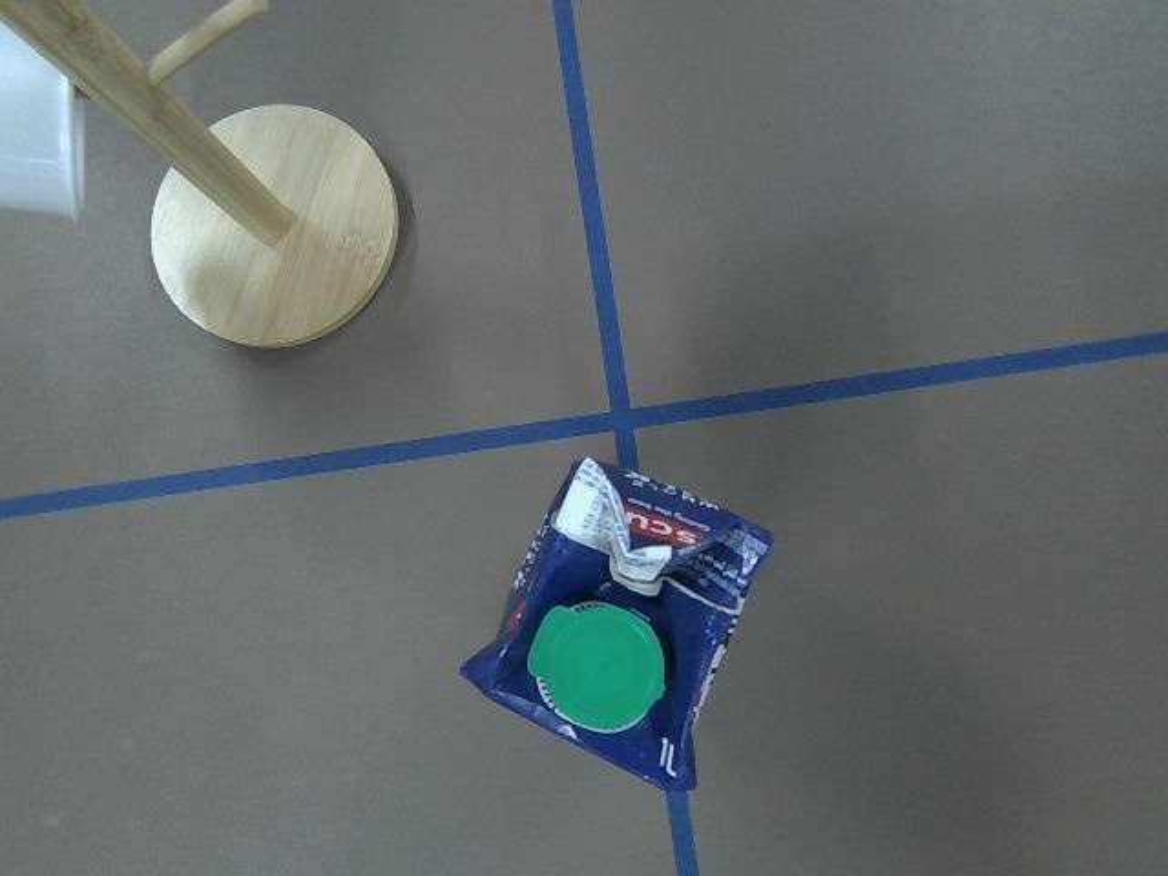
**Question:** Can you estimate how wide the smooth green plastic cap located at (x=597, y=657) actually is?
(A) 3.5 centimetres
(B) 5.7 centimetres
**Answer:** A

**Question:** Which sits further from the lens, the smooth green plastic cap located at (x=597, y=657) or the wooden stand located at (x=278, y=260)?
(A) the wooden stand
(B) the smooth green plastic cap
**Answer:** A

